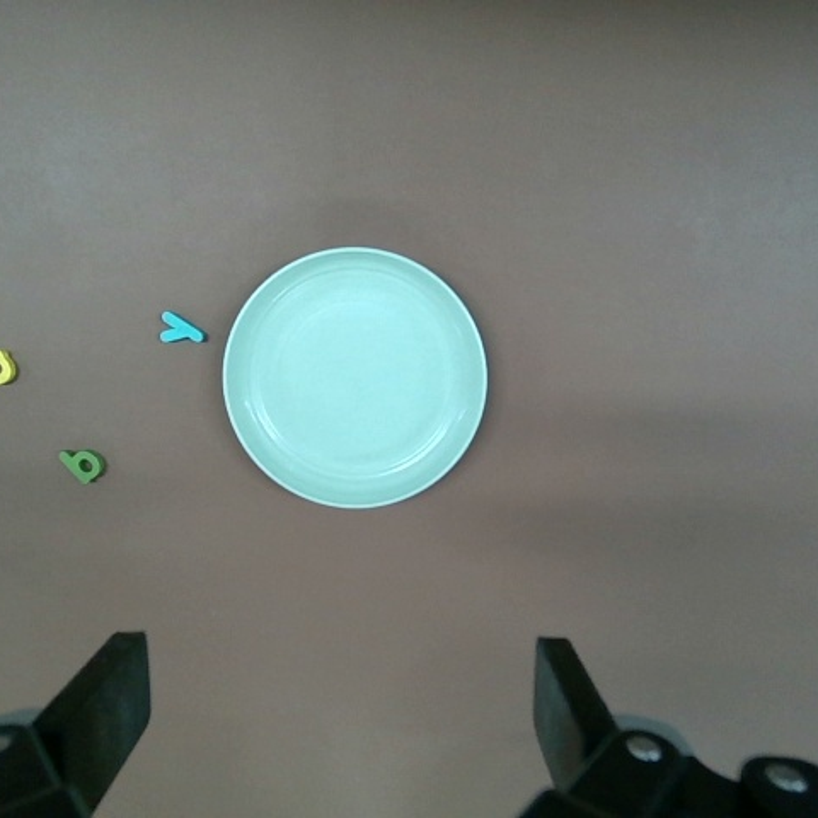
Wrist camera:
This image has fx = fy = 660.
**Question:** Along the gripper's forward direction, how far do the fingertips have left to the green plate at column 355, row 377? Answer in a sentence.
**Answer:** The gripper's remaining advance to be level with the green plate at column 355, row 377 is 35.9 centimeters.

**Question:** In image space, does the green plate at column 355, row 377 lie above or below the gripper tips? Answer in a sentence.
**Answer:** In the photo, the green plate at column 355, row 377 is above the gripper tips.

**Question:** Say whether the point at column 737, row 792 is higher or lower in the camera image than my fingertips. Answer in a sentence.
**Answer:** The point at column 737, row 792 is lower in the camera image.

